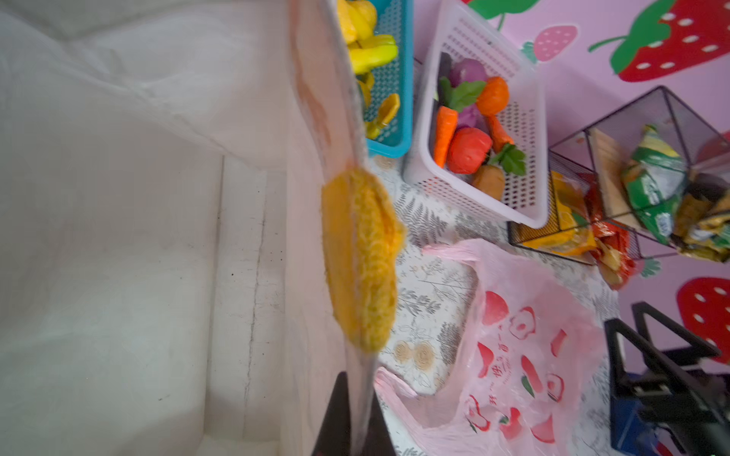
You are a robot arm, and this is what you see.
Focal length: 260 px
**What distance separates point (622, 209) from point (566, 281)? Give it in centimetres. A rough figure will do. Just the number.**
25

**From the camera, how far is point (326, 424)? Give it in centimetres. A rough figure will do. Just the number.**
7

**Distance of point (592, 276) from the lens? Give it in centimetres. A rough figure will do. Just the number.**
64

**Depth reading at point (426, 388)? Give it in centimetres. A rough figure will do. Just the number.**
39

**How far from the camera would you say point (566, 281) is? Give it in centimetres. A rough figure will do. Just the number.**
59

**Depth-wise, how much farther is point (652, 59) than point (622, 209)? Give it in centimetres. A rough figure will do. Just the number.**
8

